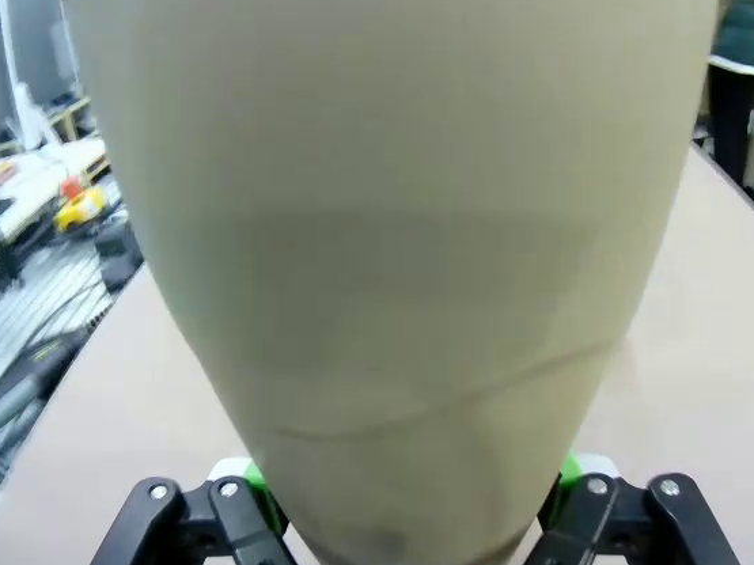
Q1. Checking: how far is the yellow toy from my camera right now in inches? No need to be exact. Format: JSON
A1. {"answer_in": 28}

